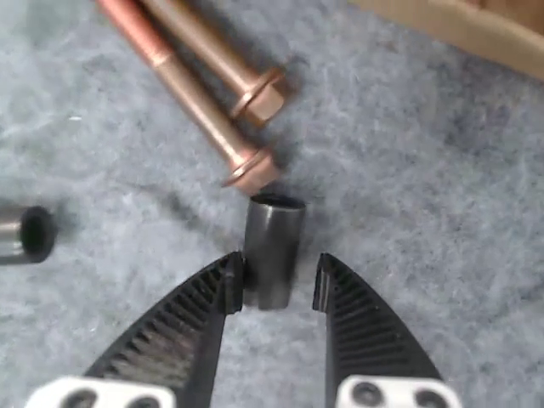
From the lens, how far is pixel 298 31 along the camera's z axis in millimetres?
122

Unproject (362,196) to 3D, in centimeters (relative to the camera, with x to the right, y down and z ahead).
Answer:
(3.2, -0.2, 13.2)

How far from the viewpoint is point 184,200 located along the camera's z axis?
144mm

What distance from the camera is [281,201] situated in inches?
5.11

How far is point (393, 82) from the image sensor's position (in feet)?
0.404

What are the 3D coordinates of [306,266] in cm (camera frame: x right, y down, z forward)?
(1.4, 2.3, 14.0)

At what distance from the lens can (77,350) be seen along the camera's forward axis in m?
0.158

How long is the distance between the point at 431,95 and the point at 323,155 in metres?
0.039

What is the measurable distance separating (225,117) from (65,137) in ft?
0.202

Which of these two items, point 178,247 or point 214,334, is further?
point 178,247

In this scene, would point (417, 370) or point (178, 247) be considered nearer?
point (417, 370)

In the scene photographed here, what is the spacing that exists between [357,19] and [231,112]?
0.161ft

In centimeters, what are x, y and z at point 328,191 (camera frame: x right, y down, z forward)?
(2.1, -0.4, 13.1)

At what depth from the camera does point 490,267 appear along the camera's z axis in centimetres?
14.0

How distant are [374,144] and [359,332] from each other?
0.062 meters

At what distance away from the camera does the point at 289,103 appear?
125 millimetres

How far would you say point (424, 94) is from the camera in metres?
0.124

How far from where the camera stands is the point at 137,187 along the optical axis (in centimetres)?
14.3

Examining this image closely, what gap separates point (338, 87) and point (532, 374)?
0.138 metres

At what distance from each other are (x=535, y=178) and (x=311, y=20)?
93mm
